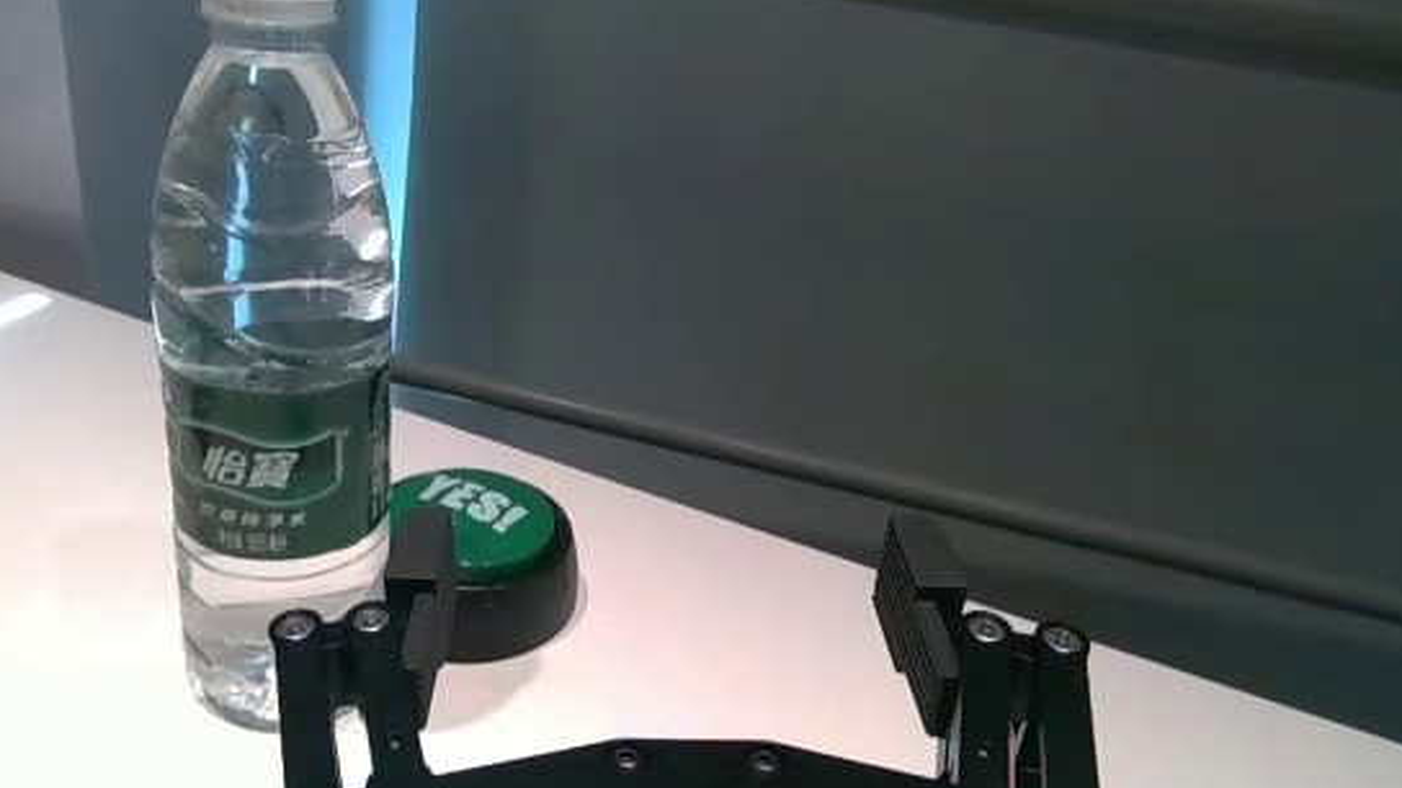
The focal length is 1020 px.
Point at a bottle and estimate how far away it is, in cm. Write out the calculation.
Pixel: (271, 256)
Opposite edges: (155, 328), (390, 328)
Size in pixels = 390 - 155 = 235 px
Physical size ~ 5.9 cm
Distance from the camera = focal length * physical size / size in pixels = 1020 * 5.9 / 235 = 25.6 cm
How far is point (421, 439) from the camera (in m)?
0.489
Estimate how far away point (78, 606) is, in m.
0.355
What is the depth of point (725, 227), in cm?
90.9
